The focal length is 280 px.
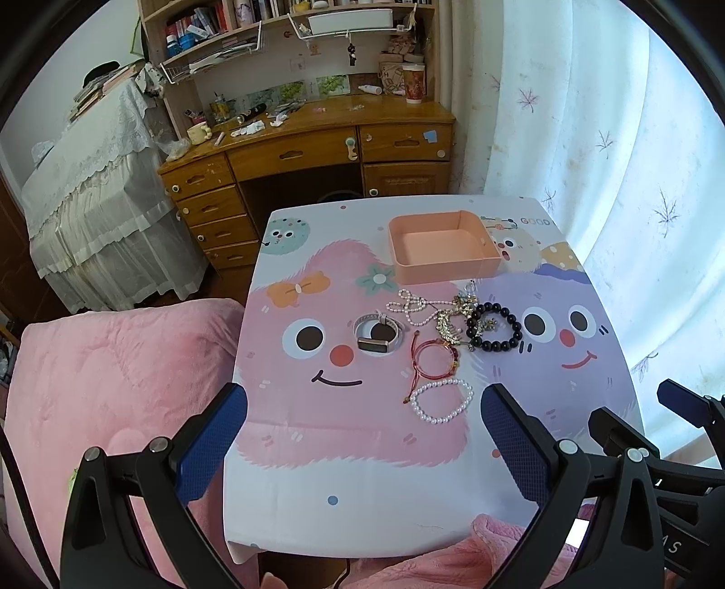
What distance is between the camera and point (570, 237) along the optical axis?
475mm

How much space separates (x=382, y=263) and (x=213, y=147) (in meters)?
0.867

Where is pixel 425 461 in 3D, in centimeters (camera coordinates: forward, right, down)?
(30.0, 7.9, 18.9)

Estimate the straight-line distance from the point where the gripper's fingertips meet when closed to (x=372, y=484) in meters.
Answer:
0.241

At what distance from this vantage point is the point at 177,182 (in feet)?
2.902

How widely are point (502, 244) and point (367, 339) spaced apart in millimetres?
336

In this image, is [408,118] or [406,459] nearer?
[406,459]

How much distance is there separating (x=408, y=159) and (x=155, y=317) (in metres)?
0.982

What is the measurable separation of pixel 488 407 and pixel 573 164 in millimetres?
565

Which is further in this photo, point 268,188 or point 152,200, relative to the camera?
point 268,188

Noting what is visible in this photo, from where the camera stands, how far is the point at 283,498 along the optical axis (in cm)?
28.4

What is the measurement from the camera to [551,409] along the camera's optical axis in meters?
0.308

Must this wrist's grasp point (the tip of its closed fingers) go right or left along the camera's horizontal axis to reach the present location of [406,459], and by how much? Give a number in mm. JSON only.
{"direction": "right", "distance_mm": 56}

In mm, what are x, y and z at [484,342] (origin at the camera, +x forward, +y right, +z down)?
(368, 175, 49)

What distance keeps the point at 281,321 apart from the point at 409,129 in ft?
2.605

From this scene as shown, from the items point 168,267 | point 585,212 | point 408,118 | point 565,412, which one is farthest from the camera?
point 168,267

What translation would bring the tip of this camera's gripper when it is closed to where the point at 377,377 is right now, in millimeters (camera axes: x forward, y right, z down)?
(240, 22, 60)

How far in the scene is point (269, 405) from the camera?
35.8 cm

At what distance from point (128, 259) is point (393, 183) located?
4.392 ft

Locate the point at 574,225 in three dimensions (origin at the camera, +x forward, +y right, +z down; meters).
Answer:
(0.450, 0.459, -0.177)

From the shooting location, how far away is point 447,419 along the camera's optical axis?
32.3cm

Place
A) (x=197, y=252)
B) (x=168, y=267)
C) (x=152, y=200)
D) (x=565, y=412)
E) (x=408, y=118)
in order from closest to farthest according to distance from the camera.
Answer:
(x=565, y=412), (x=408, y=118), (x=152, y=200), (x=168, y=267), (x=197, y=252)

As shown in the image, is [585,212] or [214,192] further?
[214,192]

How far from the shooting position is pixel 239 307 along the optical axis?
0.738 m

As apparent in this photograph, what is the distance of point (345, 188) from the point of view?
137.5cm

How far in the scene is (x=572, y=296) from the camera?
1.333 ft

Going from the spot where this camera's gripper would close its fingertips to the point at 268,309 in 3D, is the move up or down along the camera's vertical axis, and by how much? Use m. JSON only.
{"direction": "up", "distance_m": 0.031}
